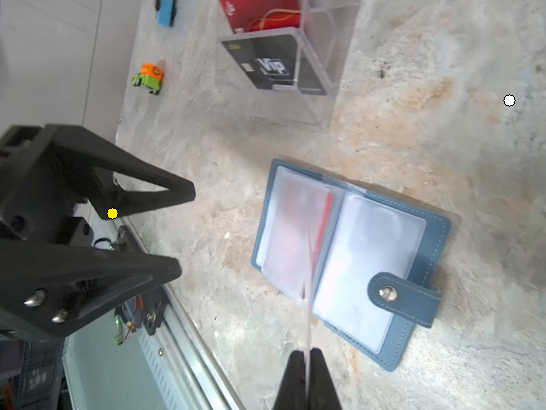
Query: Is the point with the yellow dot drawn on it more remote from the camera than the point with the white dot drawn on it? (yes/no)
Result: Yes.
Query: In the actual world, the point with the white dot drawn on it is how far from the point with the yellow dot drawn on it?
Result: 26.4 cm.
